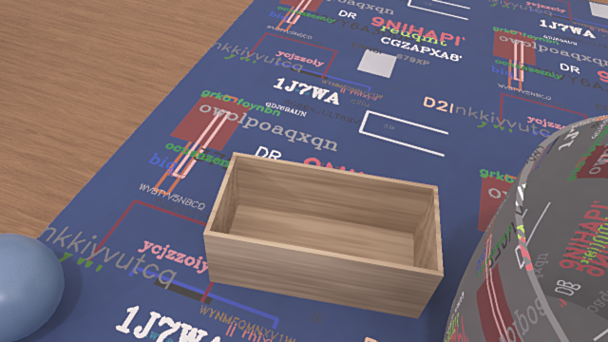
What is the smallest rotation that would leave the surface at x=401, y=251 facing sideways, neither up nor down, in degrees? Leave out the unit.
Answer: 90
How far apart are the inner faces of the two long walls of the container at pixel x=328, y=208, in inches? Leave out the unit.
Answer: 2.3
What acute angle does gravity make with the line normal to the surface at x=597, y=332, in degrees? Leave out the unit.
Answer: 0
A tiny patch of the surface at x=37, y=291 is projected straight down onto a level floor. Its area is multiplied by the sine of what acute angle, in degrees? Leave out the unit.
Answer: 25
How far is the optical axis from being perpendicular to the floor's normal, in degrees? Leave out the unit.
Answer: 47
